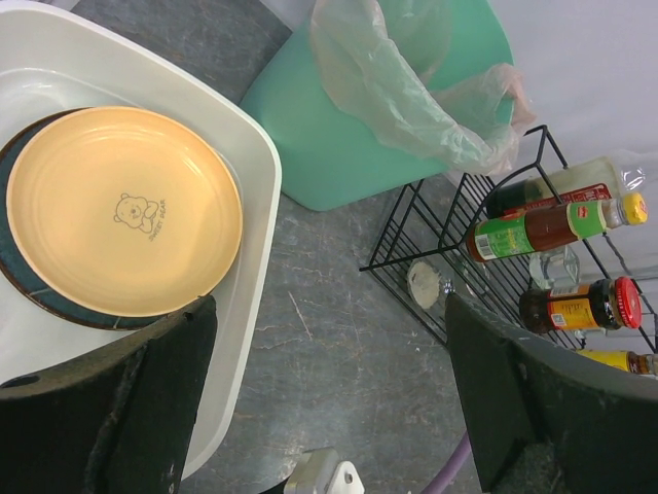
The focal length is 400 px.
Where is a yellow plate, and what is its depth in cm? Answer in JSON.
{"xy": [123, 206], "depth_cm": 38.3}
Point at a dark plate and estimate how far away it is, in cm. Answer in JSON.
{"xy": [25, 283], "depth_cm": 31.3}
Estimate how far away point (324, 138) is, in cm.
40.2
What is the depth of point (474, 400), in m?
0.117
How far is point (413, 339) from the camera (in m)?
0.640
